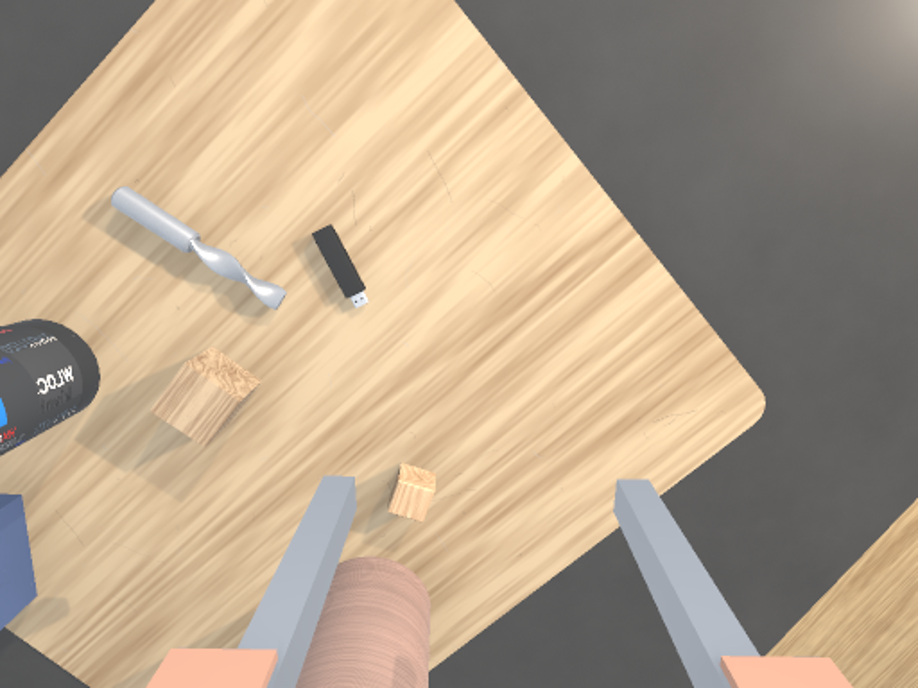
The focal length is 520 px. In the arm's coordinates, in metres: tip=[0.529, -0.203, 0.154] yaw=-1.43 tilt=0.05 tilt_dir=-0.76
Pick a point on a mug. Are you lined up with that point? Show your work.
Mug: at (370, 629)
Going straight down, the gripper lands at: (465, 358)
Gap right in the image: about -0.053 m
Gap up in the image: about -0.134 m
Image right, in the arm's axes = (cos(yaw), sin(yaw)) = (cos(-1.43), sin(-1.43)) = (0.140, -0.990)
Image up, in the arm's axes = (-sin(yaw), cos(yaw)) = (0.990, 0.140)
Move = gap right * image right + gap up * image up = -0.053 * (0.140, -0.990) + (-0.134) * (0.990, 0.140) = (-0.140, 0.034) m
Goal = tip + move = (0.529, -0.203) + (-0.140, 0.034) = (0.389, -0.169) m
Distance to move = sqrt((-0.140)^2 + 0.034^2) = 0.144 m
Lined up (within 0.02 m)? 0.144 >= 0.02, so no
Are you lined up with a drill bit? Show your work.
Drill bit: at (192, 242)
Going straight down, the gripper lands at: (465, 358)
Gap right in the image: about -0.142 m
Gap up in the image: about 0.068 m
Image right, in the arm's axes = (cos(yaw), sin(yaw)) = (cos(-1.43), sin(-1.43)) = (0.140, -0.990)
Image up, in the arm's axes = (-sin(yaw), cos(yaw)) = (0.990, 0.140)
Move = gap right * image right + gap up * image up = -0.142 * (0.140, -0.990) + 0.068 * (0.990, 0.140) = (0.047, 0.150) m
Goal = tip + move = (0.529, -0.203) + (0.047, 0.150) = (0.576, -0.053) m
Distance to move = sqrt(0.047^2 + 0.150^2) = 0.157 m
Lined up (within 0.02 m)? 0.157 >= 0.02, so no
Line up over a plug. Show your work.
Plug: at (341, 264)
Going straight down, the gripper lands at: (465, 358)
Gap right in the image: about -0.067 m
Gap up in the image: about 0.056 m
Image right, in the arm's axes = (cos(yaw), sin(yaw)) = (cos(-1.43), sin(-1.43)) = (0.140, -0.990)
Image up, in the arm's axes = (-sin(yaw), cos(yaw)) = (0.990, 0.140)
Move = gap right * image right + gap up * image up = -0.067 * (0.140, -0.990) + 0.056 * (0.990, 0.140) = (0.046, 0.074) m
Goal = tip + move = (0.529, -0.203) + (0.046, 0.074) = (0.575, -0.129) m
Distance to move = sqrt(0.046^2 + 0.074^2) = 0.087 m
Lined up to begin with (within 0.02 m)? 0.087 >= 0.02, so no
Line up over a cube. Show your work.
Cube: at (411, 493)
Going straight down, the gripper lands at: (465, 358)
Gap right in the image: about -0.032 m
Gap up in the image: about -0.074 m
Image right, in the arm's axes = (cos(yaw), sin(yaw)) = (cos(-1.43), sin(-1.43)) = (0.140, -0.990)
Image up, in the arm's axes = (-sin(yaw), cos(yaw)) = (0.990, 0.140)
Move = gap right * image right + gap up * image up = -0.032 * (0.140, -0.990) + (-0.074) * (0.990, 0.140) = (-0.078, 0.021) m
Goal = tip + move = (0.529, -0.203) + (-0.078, 0.021) = (0.451, -0.182) m
Distance to move = sqrt((-0.078)^2 + 0.021^2) = 0.081 m
Lined up to begin with (within 0.02 m)? 0.081 >= 0.02, so no
